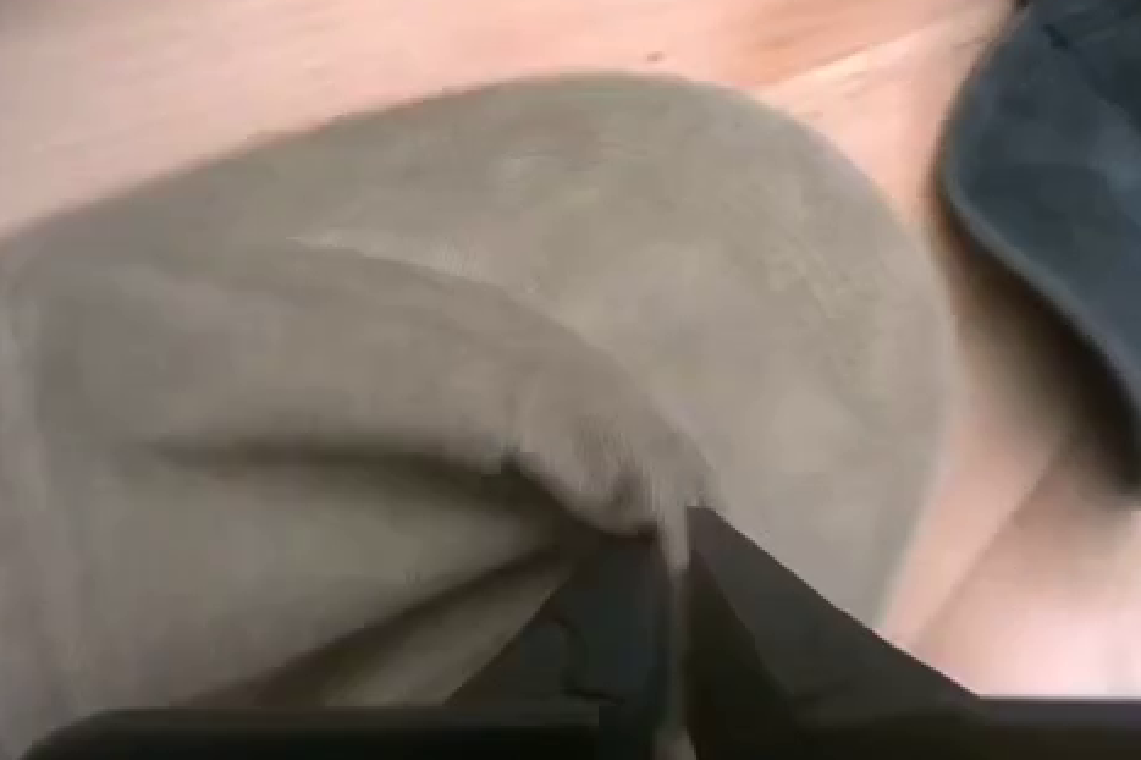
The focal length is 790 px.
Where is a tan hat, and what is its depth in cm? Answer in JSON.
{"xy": [536, 309], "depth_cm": 13.7}
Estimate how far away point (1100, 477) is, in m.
0.26
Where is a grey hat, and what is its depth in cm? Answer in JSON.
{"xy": [1105, 191], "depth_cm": 22.9}
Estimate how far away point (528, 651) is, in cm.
6.5
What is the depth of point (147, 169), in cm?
11.7
